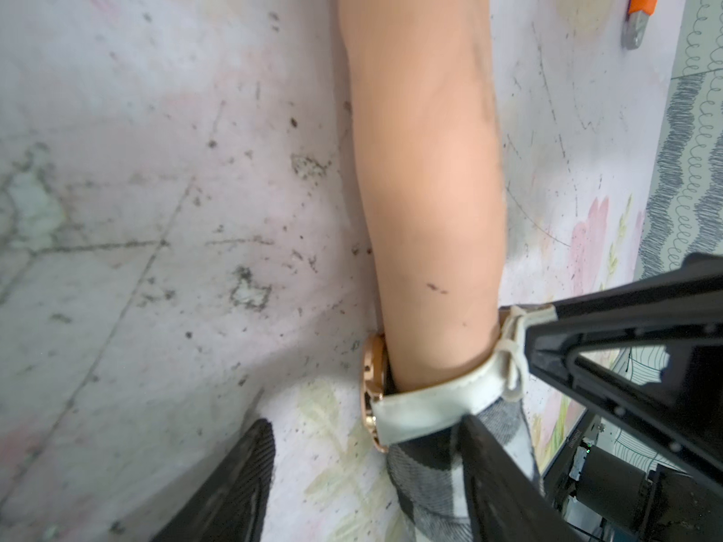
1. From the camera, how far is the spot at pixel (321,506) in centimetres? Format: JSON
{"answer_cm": 12.0}
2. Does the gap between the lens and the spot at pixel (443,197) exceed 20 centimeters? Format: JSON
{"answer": false}
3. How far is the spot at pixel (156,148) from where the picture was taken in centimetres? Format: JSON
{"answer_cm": 6.7}
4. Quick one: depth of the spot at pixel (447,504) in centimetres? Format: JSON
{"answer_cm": 10.4}
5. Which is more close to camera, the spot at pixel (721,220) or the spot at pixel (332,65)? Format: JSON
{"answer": "spot at pixel (332,65)"}
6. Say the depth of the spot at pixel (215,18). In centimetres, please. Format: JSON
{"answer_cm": 6.8}
